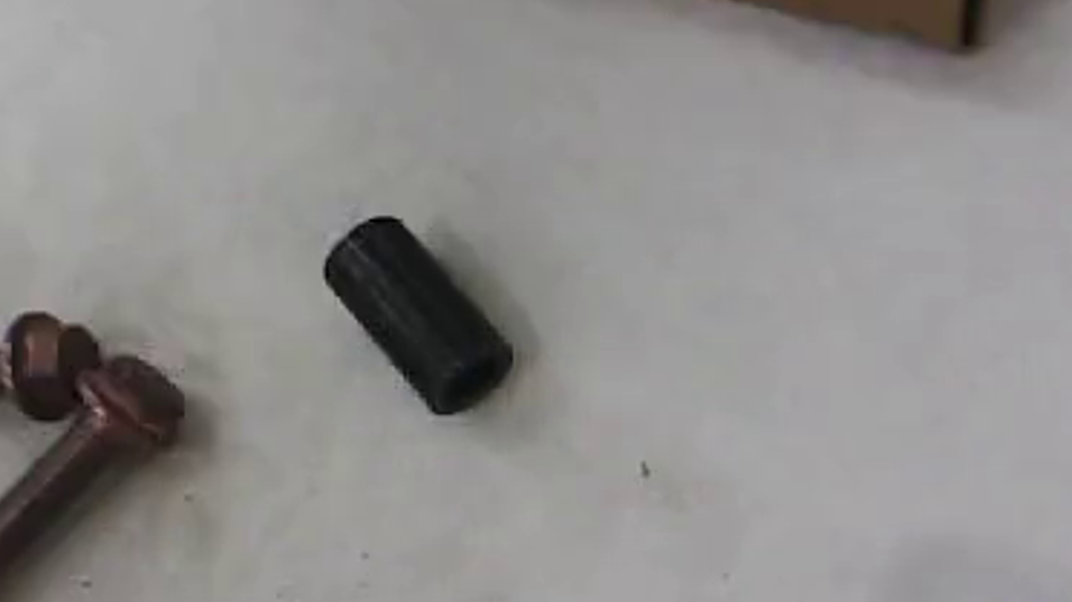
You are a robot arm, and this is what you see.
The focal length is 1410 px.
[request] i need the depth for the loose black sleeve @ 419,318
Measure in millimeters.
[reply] About 244 millimeters from the camera.
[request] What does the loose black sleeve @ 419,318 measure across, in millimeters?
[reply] roughly 18 millimeters
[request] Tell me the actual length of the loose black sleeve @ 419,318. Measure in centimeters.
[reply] 3.8 centimeters.
